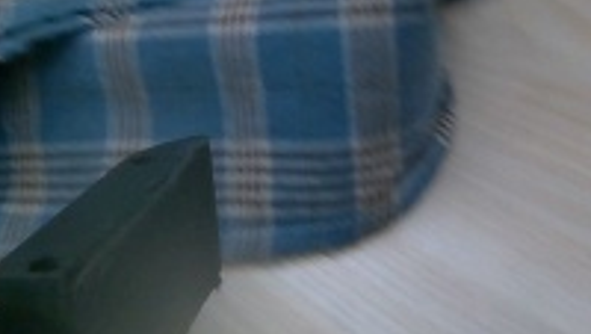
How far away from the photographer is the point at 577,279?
144 mm

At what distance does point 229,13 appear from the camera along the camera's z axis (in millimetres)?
156

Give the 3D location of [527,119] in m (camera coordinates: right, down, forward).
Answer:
(0.064, -0.013, 0.170)

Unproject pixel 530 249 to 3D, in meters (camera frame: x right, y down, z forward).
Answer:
(0.057, 0.020, 0.150)

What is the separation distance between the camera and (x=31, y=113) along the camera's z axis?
0.180 metres

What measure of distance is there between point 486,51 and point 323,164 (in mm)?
68

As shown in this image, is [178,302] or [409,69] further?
[409,69]

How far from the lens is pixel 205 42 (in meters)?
0.157

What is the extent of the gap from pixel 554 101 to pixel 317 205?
0.241ft

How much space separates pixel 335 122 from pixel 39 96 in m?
0.079

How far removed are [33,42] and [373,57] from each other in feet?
0.281

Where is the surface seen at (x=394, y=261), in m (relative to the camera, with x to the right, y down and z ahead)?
(0.025, 0.023, 0.157)

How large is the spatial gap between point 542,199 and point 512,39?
0.185 feet

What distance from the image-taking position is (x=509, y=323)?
0.143 meters

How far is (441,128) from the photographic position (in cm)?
17.1

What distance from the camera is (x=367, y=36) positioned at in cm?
14.5

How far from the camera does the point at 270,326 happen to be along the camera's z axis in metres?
0.156

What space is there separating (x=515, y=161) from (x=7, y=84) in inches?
5.26

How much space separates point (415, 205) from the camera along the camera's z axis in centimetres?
16.4

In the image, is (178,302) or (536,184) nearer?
(178,302)
